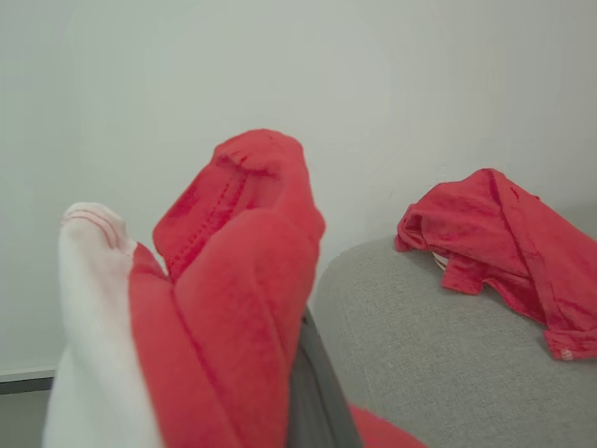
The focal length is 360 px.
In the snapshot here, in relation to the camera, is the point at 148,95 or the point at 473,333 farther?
the point at 148,95

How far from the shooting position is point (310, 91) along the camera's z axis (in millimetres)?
586

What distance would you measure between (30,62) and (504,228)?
689 mm

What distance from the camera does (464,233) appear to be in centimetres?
37.6

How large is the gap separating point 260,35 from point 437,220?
1.239 ft

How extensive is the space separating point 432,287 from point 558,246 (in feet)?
0.397

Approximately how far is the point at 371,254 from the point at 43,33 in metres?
0.589

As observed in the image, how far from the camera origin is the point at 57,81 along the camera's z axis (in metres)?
0.548

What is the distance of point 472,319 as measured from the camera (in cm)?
34.1

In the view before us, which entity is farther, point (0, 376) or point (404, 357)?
point (0, 376)

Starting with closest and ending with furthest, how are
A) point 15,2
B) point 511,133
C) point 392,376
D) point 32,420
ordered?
1. point 392,376
2. point 15,2
3. point 511,133
4. point 32,420

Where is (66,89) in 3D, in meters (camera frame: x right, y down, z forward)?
(-0.372, -0.217, 0.554)

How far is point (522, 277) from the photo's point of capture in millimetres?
334

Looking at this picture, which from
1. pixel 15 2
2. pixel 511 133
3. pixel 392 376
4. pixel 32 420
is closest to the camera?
pixel 392 376

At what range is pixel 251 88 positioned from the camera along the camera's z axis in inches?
22.72

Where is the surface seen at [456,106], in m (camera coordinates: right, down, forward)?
(0.254, -0.190, 0.612)

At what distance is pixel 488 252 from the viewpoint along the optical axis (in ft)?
1.158

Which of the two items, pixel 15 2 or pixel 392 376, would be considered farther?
pixel 15 2

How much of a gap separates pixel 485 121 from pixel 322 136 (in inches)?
10.58

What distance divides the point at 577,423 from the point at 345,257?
32.8 cm

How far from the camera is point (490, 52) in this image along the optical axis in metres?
0.582

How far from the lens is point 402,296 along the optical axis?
0.401 metres

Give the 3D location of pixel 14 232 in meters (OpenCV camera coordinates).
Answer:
(-0.542, 0.015, 0.638)
